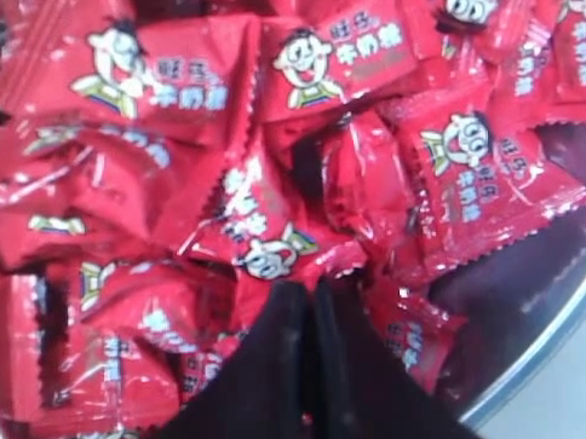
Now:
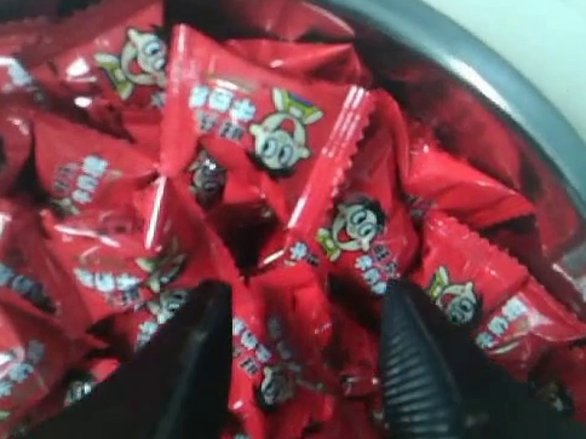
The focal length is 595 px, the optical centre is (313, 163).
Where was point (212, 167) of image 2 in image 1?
out of view
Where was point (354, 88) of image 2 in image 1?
out of view
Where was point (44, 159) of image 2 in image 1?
out of view
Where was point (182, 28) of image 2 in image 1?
out of view
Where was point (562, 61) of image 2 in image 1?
out of view
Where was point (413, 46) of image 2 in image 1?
out of view
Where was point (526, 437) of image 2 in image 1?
on the gripper
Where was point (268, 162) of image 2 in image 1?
out of view
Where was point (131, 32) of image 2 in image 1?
out of view
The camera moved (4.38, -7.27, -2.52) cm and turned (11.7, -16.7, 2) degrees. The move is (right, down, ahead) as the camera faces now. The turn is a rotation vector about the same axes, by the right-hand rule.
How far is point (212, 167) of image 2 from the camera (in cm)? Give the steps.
Match in image 1: out of view, so can't triangulate
Depth ≈ 12.0 cm
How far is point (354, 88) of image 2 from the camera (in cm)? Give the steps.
Match in image 1: out of view, so can't triangulate
Depth ≈ 11.8 cm
